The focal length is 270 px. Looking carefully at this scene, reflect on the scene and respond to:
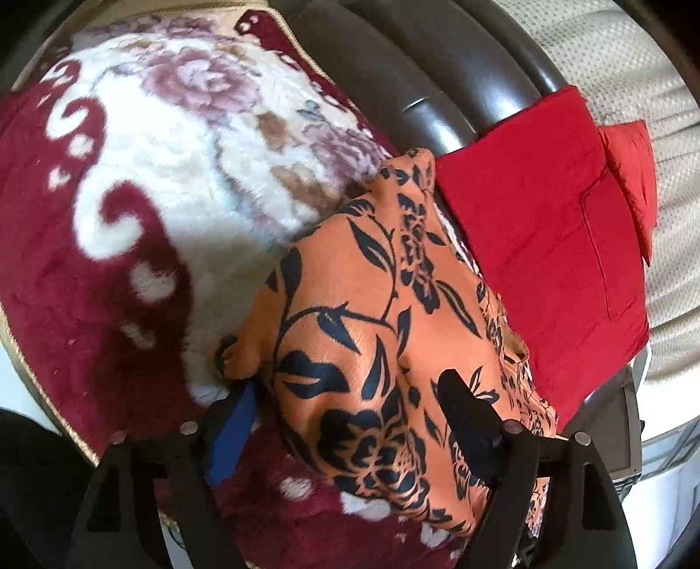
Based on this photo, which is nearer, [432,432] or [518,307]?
[432,432]

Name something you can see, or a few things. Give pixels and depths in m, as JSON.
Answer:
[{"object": "orange garment", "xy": [385, 333], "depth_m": 0.105}, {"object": "plush maroon-and-cream floral blanket", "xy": [145, 184], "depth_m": 0.102}]

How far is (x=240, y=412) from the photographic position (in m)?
0.09

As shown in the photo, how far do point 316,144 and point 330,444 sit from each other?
0.791 feet

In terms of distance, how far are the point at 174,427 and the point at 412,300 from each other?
0.456 ft

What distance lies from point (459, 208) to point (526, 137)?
228 mm

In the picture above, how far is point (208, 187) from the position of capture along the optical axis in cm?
12.8

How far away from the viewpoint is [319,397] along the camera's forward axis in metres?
0.09

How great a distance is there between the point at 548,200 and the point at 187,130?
59.5 cm

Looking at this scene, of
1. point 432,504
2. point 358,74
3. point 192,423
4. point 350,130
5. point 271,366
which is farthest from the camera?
point 358,74

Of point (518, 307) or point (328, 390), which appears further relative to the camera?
point (518, 307)

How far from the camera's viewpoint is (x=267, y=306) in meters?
0.10

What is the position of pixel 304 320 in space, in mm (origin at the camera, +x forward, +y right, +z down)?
(91, -15, 7)

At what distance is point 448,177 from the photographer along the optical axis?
396mm

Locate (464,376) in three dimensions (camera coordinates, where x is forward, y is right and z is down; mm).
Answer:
(166, 79, 52)

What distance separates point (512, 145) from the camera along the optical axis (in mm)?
372

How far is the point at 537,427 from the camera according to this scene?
0.27m

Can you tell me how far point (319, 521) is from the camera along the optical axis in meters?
0.11
